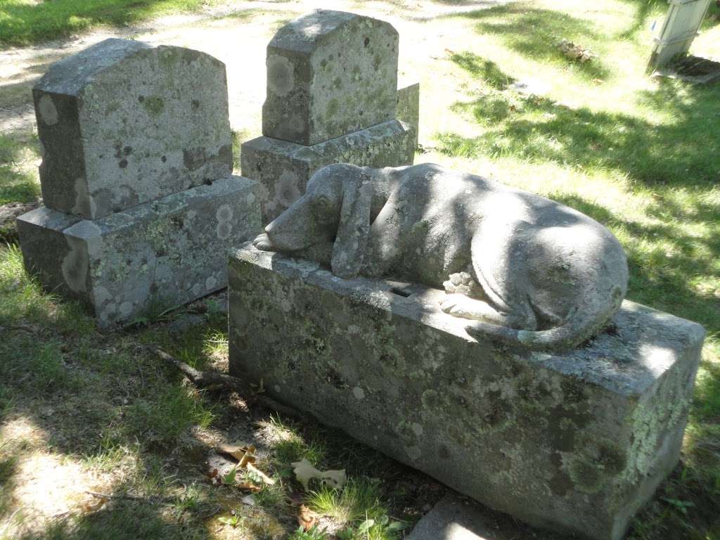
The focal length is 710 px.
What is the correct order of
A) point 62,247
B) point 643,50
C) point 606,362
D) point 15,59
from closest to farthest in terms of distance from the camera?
1. point 606,362
2. point 62,247
3. point 15,59
4. point 643,50

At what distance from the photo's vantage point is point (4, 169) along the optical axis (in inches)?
226

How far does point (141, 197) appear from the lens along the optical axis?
164 inches

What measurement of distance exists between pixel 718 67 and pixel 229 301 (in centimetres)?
951

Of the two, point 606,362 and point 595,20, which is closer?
point 606,362

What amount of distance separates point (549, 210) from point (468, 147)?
433 centimetres

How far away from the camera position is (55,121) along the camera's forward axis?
3.76 meters

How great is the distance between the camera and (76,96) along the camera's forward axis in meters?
3.61

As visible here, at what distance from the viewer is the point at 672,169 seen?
23.0 ft

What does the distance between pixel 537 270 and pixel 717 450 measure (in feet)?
4.69

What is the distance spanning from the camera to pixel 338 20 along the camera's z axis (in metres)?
4.94

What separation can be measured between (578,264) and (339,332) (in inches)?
44.6

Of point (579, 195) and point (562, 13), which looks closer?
point (579, 195)

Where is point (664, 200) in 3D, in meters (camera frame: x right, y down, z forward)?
(2.77, -0.63, 6.43)

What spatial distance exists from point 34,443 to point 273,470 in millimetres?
1017

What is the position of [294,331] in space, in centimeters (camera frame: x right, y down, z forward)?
(-32, 30, 346)

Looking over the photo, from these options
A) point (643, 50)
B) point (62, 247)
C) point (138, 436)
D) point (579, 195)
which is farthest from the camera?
point (643, 50)

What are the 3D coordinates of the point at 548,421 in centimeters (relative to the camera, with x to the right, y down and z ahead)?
(73, 59, 274)

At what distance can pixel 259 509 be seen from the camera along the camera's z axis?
9.47 feet

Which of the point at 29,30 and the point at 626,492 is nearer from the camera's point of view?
the point at 626,492

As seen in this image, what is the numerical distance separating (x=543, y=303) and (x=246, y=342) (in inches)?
63.7

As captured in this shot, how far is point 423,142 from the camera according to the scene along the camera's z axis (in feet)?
24.3

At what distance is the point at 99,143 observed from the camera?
3811 millimetres
